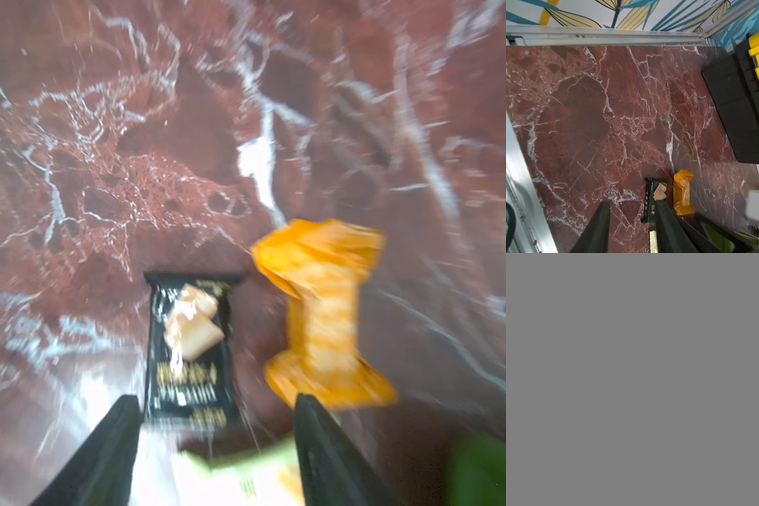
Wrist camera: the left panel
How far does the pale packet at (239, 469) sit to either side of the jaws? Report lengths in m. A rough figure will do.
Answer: Roughly 0.01 meters right for the pale packet at (239, 469).
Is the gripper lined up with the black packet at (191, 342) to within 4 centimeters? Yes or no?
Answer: Yes.
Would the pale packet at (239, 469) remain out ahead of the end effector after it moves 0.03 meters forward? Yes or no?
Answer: No.
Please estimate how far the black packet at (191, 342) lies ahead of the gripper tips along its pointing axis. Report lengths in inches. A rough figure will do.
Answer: Something like 2 inches.
